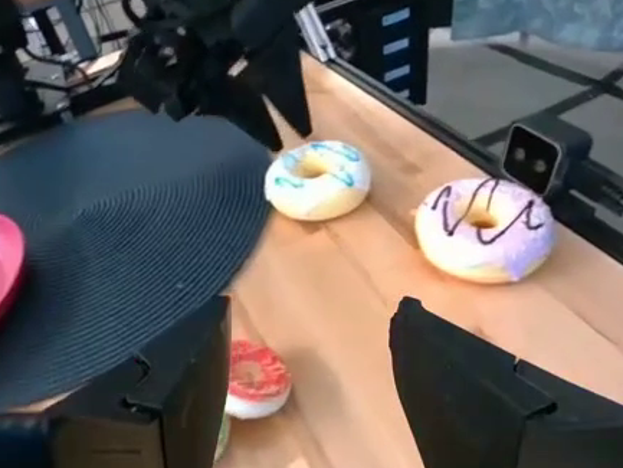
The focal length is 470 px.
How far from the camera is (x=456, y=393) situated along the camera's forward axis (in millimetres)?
77

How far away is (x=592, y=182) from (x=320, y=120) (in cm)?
25.3

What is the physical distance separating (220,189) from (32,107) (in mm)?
332

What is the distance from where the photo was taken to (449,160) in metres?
0.402

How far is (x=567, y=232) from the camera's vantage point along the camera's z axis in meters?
0.326

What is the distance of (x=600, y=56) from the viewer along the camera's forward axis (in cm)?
204.5

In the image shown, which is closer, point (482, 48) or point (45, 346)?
point (45, 346)

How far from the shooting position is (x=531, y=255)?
0.293 m

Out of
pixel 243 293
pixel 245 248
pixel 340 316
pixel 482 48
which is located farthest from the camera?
pixel 482 48

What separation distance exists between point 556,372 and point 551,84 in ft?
6.597

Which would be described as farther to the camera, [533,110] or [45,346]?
[533,110]

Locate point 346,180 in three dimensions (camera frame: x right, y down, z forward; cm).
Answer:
(2.5, -4.0, 35.6)

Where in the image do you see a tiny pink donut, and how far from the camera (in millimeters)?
(251, 379), 249 millimeters

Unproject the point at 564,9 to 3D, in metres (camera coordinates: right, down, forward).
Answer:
(1.063, -0.946, 2.053)

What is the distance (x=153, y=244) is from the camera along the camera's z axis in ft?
1.235

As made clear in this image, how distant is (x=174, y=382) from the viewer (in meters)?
0.064

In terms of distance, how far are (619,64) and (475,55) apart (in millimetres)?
565

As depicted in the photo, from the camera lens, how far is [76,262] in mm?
373
